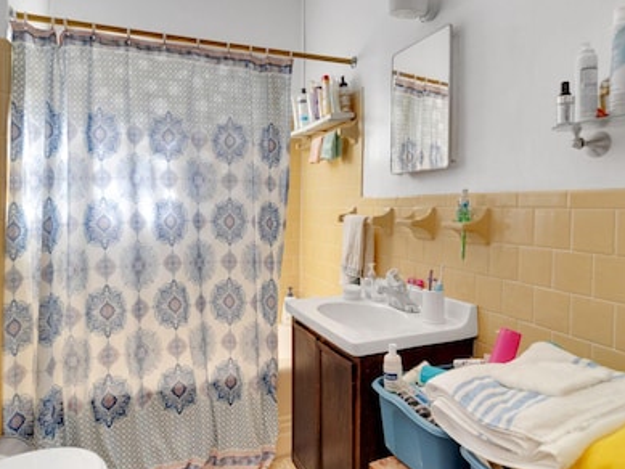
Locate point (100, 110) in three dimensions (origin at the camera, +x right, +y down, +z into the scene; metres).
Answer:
(-0.93, -0.55, 1.84)

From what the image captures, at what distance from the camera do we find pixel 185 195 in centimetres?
197

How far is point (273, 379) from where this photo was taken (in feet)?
7.16

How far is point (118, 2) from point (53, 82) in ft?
3.93

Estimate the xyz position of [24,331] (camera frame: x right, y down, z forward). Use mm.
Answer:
(-1216, 405, 1826)

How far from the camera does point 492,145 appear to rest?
1474 mm

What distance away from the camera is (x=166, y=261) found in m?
1.97

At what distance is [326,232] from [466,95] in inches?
52.4

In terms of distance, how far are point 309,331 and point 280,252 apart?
0.52m

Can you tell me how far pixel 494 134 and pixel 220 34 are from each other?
2162 millimetres

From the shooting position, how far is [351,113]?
89.9 inches

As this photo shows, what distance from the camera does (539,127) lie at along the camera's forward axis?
4.26ft

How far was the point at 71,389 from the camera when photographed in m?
1.90

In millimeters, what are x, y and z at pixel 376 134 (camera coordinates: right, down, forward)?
(339, -531, 2160)

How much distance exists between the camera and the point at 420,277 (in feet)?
6.05

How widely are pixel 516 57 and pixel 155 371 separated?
78.3 inches

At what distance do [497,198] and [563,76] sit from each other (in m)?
0.43

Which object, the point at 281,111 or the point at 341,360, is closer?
the point at 341,360

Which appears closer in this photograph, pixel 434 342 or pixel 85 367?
pixel 434 342

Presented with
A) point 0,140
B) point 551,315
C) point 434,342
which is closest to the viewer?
point 551,315

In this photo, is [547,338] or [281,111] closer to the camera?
[547,338]

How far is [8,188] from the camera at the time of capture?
175cm

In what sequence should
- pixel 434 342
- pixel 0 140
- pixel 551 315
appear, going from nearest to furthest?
pixel 551 315
pixel 434 342
pixel 0 140
